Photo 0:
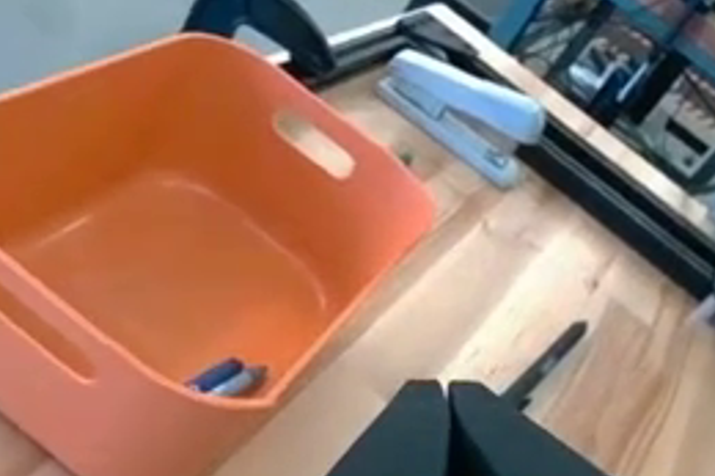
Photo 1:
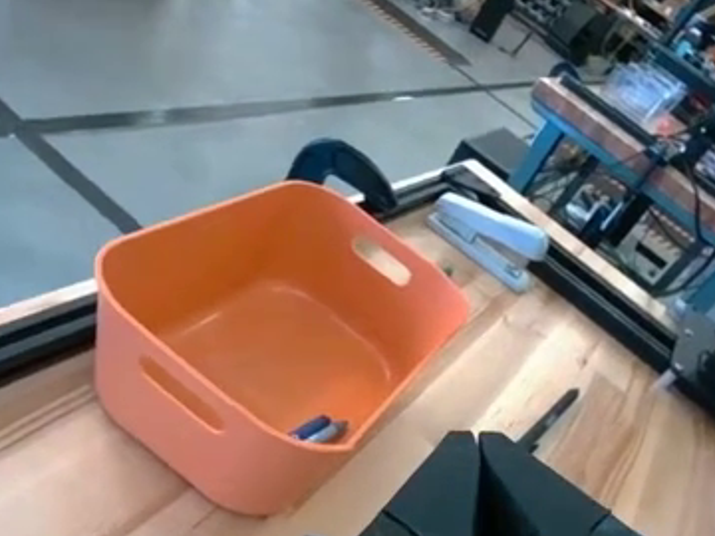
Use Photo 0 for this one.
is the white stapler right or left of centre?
right
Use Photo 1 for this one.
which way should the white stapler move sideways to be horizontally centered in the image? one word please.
left
